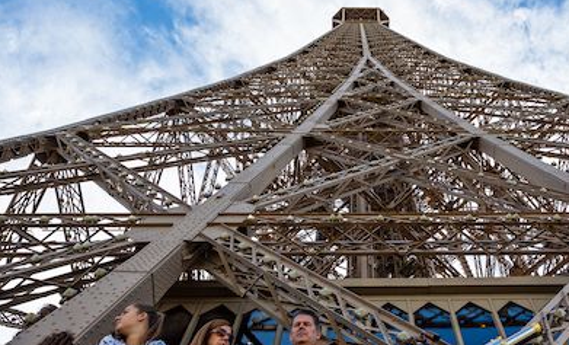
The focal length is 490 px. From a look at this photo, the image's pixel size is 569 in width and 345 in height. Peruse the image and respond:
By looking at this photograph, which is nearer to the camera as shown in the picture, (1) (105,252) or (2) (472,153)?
(1) (105,252)

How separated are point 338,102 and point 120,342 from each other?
11.0 m

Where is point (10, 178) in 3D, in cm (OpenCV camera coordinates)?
(-393, 11, 800)

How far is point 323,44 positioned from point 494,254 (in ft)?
84.2

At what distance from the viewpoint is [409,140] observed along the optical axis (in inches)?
652

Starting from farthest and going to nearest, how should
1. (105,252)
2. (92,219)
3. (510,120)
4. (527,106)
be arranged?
(527,106) > (510,120) > (92,219) > (105,252)

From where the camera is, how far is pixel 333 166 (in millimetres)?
15077

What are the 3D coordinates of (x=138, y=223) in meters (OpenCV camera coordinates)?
(-1.68, 0.61, 6.16)

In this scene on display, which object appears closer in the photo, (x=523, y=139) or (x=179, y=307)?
(x=179, y=307)

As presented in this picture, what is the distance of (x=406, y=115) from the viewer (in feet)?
40.3

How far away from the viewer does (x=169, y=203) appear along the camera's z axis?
6741 mm

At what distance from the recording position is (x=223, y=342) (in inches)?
134

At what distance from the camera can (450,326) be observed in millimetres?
5784

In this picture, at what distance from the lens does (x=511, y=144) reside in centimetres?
908

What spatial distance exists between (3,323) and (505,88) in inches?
627

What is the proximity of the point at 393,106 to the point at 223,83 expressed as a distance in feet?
24.9

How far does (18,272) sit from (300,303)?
8.82 ft

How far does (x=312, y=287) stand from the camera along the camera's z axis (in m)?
4.52

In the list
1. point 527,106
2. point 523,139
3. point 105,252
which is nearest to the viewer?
point 105,252

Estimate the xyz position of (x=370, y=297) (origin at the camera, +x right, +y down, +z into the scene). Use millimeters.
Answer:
(1129, 1634, 6255)

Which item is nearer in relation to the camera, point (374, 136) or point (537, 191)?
point (537, 191)

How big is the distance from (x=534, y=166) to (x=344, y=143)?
3.55 meters

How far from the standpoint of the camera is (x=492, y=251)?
612 cm
